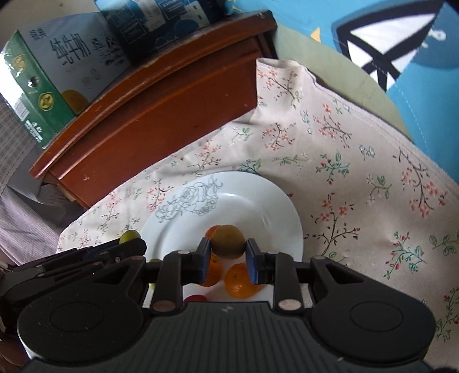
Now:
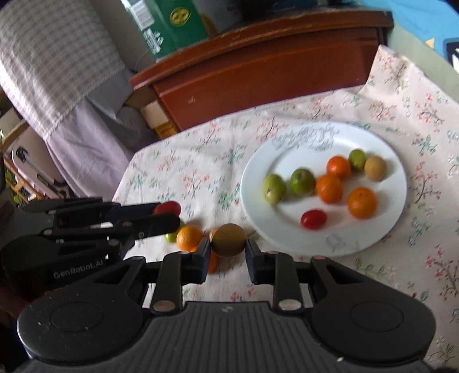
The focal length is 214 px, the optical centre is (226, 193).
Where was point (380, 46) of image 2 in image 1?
[257, 60]
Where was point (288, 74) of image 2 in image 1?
[165, 126]
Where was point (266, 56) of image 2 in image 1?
[136, 116]
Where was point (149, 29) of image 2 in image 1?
[27, 120]
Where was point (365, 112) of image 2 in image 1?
[257, 144]
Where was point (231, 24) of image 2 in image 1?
[112, 80]
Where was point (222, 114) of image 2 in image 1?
[119, 184]
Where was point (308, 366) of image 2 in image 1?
on the gripper
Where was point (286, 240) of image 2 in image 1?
hidden
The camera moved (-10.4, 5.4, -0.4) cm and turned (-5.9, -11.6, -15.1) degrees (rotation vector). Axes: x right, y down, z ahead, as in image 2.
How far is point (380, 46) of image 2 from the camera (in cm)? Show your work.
Match in image 1: (257, 60)
Lens distortion: too large to triangulate
Depth ~ 19.8 cm
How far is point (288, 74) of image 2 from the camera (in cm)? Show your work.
Match in image 1: (165, 126)
Lens distortion: too large to triangulate
Depth ~ 31.5 cm
